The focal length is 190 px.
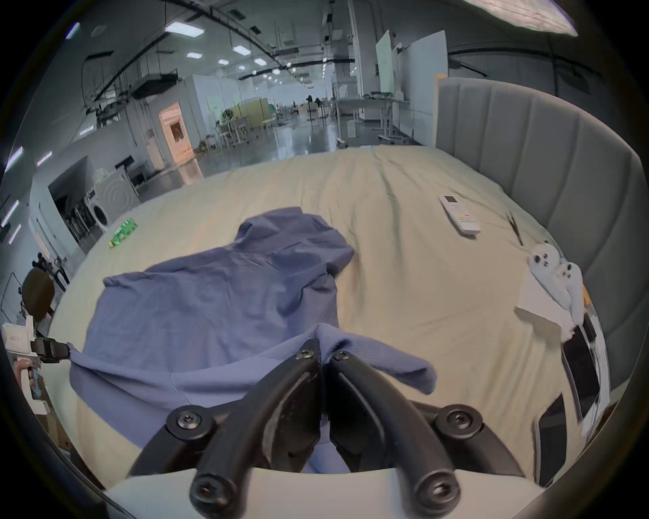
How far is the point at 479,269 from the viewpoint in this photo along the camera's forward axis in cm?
23.7

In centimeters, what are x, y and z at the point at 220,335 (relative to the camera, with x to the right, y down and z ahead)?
(-13.5, 9.8, 21.2)

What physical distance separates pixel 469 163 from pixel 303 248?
2.277ft

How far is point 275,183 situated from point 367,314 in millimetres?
467

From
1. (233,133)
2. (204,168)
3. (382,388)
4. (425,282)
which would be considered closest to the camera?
(382,388)

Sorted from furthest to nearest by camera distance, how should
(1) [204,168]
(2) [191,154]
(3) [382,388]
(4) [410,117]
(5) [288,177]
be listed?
(2) [191,154], (1) [204,168], (4) [410,117], (5) [288,177], (3) [382,388]

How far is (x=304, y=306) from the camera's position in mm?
216

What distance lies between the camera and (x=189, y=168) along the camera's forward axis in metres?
3.75

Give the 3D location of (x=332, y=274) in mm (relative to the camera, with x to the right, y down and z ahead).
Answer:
(11, 20, 258)

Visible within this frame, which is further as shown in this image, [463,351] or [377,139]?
[377,139]

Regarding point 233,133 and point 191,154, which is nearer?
point 233,133

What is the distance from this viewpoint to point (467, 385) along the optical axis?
138mm

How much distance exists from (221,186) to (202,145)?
6.83 m

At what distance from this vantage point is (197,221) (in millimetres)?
434

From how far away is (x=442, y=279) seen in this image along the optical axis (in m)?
0.24

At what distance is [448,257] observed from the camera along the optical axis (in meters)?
0.26

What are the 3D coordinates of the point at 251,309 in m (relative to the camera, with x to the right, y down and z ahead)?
(-0.097, 0.066, 0.238)

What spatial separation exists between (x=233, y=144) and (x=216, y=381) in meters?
5.94

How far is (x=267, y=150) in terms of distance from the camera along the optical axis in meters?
3.16

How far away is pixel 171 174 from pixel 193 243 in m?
5.92

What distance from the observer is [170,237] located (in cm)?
40.4

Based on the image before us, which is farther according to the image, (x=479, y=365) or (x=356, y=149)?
(x=356, y=149)

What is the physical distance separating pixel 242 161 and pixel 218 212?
317.8 centimetres
